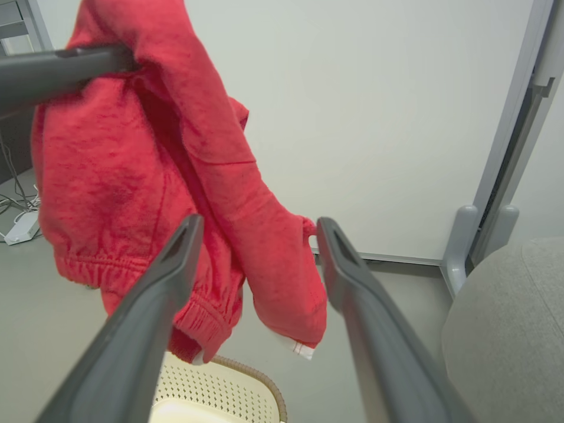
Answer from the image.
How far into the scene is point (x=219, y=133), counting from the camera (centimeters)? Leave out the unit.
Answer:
11.2
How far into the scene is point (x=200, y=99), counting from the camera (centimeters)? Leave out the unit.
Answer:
10.4
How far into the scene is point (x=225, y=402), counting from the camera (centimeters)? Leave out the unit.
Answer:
49.7
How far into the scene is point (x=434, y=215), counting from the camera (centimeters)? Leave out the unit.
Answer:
68.0
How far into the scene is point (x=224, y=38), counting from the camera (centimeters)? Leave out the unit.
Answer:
55.6
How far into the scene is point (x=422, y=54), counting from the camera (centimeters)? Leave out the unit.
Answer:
51.4
